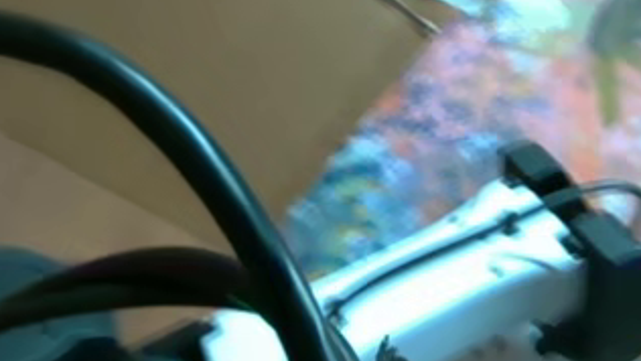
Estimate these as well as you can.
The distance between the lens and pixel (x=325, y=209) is 994 mm.
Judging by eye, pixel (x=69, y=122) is 875 mm from the camera.
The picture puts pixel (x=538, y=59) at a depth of 931 mm.
